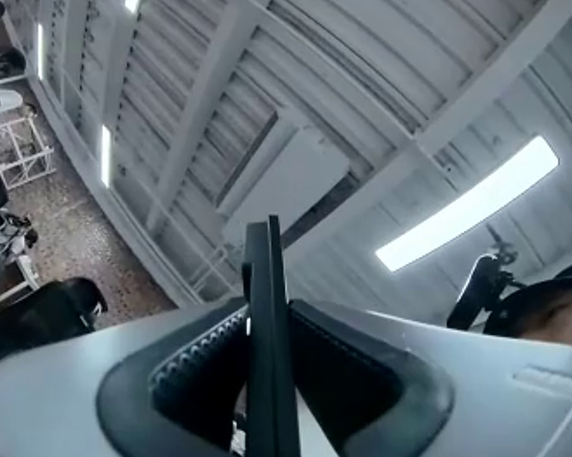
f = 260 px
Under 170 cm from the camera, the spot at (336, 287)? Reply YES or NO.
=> NO.
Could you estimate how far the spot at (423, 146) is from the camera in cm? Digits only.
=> 150
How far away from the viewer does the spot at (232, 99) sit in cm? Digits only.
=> 234
